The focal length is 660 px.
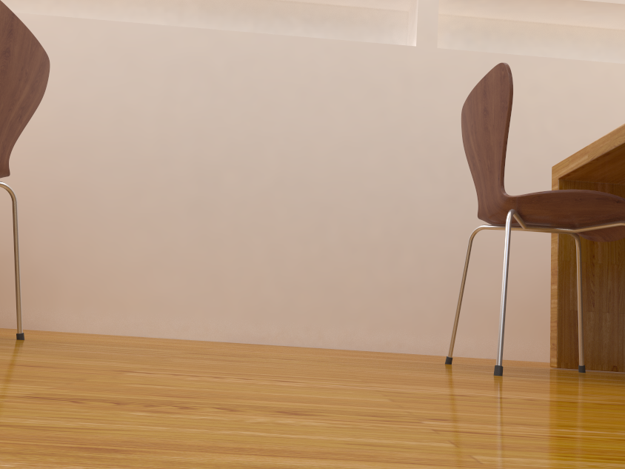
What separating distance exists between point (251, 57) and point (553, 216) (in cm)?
149

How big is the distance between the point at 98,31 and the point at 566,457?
2.55 meters

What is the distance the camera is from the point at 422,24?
2625mm

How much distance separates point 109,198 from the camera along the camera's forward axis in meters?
2.47

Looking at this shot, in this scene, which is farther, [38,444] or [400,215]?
[400,215]

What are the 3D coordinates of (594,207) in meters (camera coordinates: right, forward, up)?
(0.62, 1.44, 0.06)

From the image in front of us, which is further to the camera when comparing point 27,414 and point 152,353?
point 152,353

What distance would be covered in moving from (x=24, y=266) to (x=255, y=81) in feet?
3.62

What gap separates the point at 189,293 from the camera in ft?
8.00

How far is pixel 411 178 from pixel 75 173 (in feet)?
4.19

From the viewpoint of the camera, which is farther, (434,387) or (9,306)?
(9,306)

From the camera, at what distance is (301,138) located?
2.54 meters

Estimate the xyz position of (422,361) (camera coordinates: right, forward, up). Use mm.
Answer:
(297, 1776, -344)

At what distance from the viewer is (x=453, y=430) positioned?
51 centimetres

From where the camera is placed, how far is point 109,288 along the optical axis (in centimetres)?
243

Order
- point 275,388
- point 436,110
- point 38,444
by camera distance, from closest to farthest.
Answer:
point 38,444 < point 275,388 < point 436,110

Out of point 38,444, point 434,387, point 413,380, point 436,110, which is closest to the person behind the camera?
point 38,444

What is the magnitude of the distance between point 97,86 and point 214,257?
806mm

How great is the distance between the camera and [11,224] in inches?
96.3

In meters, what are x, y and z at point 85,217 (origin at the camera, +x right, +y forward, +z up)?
(-0.85, 2.46, 0.06)

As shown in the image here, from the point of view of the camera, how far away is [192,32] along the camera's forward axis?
2578mm

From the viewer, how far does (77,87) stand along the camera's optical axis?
253cm

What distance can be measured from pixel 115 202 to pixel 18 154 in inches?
16.1
